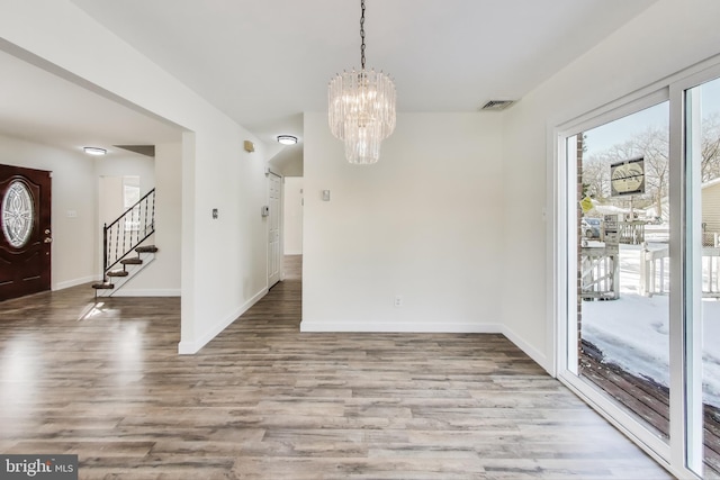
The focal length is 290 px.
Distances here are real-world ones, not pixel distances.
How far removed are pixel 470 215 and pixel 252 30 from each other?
2.83m

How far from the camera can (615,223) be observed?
2182mm

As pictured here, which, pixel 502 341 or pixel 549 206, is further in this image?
pixel 502 341

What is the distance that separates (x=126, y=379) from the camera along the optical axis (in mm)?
2525

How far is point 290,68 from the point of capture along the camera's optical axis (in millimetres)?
2475

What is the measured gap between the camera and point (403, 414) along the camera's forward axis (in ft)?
6.84

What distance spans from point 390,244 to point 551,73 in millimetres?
2247

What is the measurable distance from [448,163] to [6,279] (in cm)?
715

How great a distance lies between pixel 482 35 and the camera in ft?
6.66

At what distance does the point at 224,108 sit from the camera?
11.2 ft

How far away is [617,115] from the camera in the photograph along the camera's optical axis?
2016 millimetres

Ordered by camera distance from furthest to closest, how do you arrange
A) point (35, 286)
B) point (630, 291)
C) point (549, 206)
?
point (35, 286) > point (549, 206) > point (630, 291)

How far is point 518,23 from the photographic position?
6.21ft

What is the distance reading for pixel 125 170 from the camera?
20.4 feet

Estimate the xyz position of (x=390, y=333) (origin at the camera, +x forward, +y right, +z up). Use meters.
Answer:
(3.58, 0.38, -1.14)

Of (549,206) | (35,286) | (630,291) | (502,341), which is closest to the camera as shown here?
(630,291)

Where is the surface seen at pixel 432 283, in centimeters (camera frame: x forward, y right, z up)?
(361, 89, -54)

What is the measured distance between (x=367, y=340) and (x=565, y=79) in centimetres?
313

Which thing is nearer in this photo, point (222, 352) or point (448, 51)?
point (448, 51)

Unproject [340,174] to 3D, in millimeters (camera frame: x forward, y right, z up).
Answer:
(3551, -239, 790)

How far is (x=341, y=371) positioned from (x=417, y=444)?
1.02 metres

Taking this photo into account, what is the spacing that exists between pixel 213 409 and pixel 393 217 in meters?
2.57

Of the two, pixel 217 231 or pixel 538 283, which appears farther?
pixel 217 231
